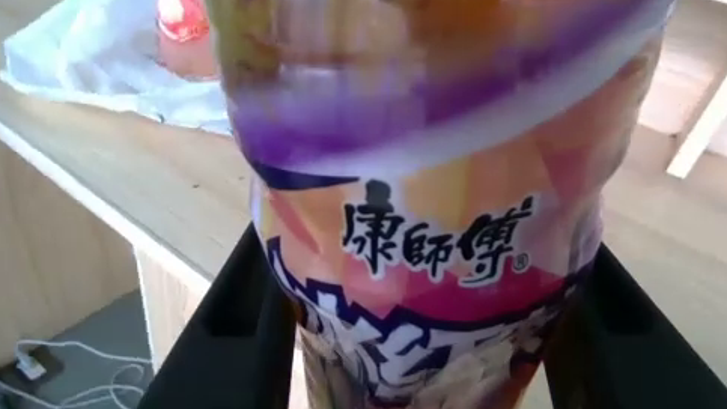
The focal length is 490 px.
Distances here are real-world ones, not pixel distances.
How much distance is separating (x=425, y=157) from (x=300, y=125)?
1.6 centimetres

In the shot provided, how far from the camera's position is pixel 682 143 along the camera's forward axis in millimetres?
488

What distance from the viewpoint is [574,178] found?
67 millimetres

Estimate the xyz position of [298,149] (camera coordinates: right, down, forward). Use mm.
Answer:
(-8, -7, 65)

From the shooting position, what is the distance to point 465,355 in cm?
8.0

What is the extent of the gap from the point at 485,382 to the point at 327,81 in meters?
0.059

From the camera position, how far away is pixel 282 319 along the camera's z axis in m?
0.088

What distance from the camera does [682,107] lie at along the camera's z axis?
54.4 cm

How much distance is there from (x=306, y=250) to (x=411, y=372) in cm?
2.7

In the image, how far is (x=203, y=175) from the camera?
0.382 meters

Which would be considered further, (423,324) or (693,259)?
(693,259)

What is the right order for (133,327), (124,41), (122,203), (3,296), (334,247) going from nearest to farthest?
(334,247) < (122,203) < (124,41) < (3,296) < (133,327)

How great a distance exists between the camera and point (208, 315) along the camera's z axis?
8.6 cm

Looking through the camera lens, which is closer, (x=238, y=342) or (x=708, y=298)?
(x=238, y=342)

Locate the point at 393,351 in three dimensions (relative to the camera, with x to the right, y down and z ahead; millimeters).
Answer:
(5, 23, 79)

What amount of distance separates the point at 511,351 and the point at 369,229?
3.6cm

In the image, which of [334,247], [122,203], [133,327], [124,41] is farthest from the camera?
[133,327]

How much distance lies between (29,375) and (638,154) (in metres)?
1.442

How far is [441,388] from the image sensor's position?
0.085m

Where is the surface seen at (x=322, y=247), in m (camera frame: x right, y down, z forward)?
(-0.006, 0.006, 0.073)

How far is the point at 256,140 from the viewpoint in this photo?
0.226 ft

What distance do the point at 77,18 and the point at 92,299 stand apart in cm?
106.8

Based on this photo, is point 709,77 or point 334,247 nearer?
point 334,247
